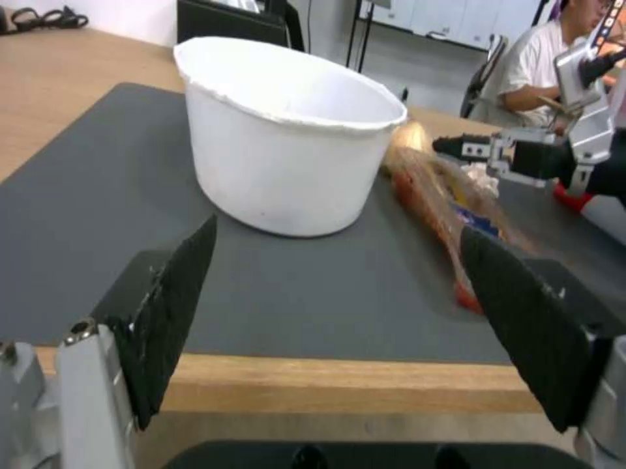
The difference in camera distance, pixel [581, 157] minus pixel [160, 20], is -401 millimetres.
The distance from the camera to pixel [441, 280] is 306 millimetres.
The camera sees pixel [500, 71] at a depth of 1925 millimetres.
